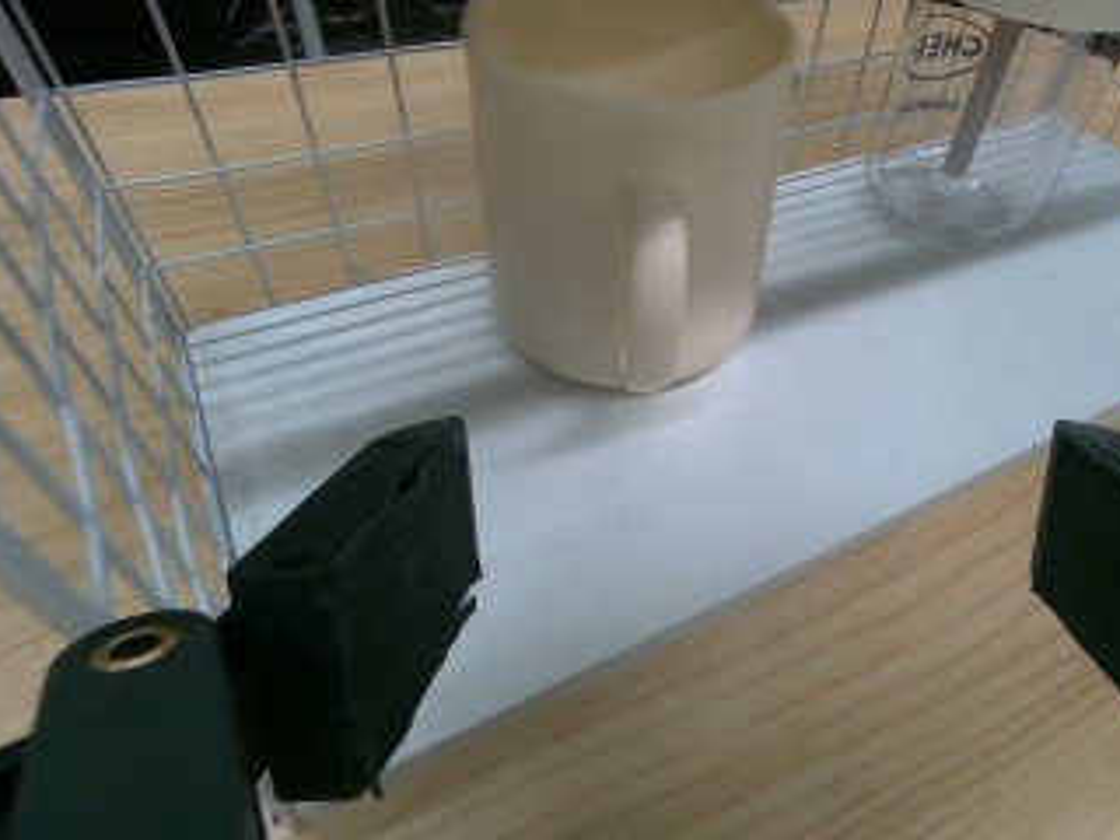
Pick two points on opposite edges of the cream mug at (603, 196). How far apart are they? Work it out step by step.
True size: about 7.4 cm
Edge pixels: (481, 196), (771, 196)
Size in pixels = 771 - 481 = 290 px
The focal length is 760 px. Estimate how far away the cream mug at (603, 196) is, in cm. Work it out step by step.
Depth = focal length * true size / size in pixels = 760 * 7.4 / 290 = 19.4 cm
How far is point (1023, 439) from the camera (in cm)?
22.7
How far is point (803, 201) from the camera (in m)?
0.30
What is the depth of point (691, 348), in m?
0.21
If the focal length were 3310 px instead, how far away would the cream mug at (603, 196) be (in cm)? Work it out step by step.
Depth = focal length * true size / size in pixels = 3310 * 7.4 / 290 = 84.5 cm
